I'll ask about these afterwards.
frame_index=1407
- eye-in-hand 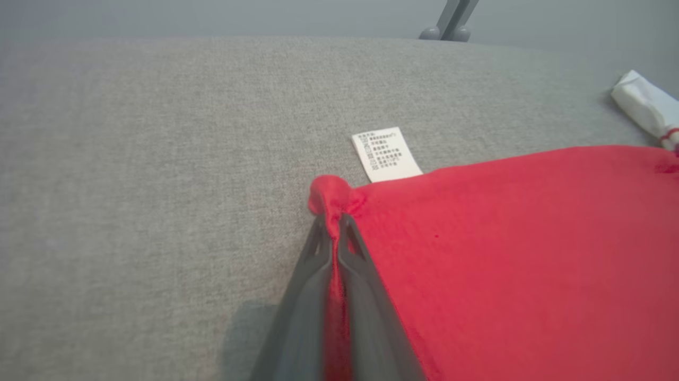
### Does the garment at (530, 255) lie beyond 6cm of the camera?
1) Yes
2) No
1

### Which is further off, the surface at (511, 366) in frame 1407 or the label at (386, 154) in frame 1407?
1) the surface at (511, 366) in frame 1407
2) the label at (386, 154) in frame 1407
2

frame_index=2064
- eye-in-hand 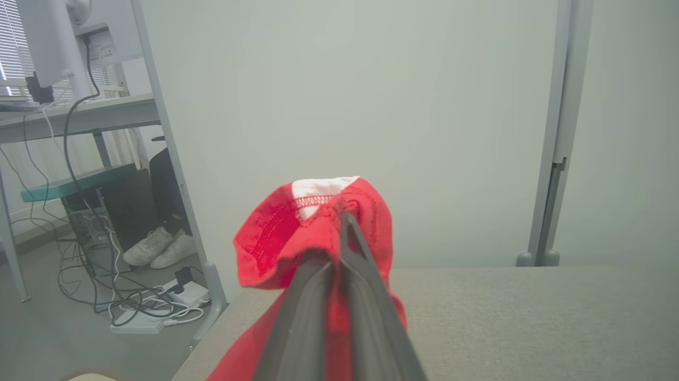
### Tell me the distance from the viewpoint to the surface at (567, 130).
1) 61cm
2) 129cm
1

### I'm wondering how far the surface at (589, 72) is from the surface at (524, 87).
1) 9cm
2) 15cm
2

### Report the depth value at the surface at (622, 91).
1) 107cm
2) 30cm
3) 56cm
3

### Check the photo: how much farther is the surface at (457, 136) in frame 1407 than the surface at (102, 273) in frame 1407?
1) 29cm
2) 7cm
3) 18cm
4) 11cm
2

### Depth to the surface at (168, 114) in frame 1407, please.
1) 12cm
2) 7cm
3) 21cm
1

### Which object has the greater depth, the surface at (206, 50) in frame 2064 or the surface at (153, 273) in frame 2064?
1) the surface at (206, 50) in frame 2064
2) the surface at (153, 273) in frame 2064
2

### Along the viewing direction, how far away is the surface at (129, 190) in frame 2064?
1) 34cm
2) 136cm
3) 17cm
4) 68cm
2

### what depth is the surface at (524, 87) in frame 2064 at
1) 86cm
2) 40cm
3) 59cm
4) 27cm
3

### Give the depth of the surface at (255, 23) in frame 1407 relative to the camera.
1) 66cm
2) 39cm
2

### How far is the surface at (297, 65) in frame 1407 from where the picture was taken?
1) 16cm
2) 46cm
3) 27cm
1

